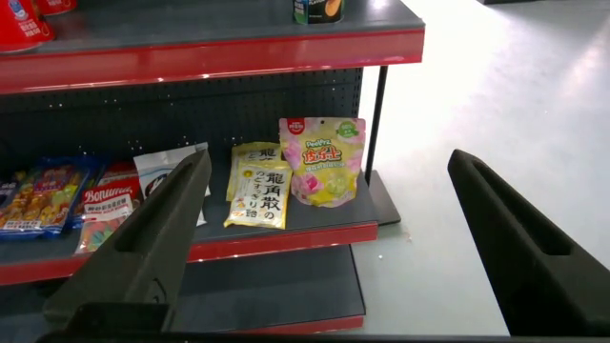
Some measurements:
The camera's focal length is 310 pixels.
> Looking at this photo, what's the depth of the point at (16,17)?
About 33.2cm.
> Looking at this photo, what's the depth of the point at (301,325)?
About 98.4cm.
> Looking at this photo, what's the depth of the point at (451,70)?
About 216.5cm.
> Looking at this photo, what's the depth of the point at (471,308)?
About 108.5cm.
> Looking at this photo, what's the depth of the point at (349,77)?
About 78.8cm.
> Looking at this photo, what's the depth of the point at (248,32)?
About 36.8cm.
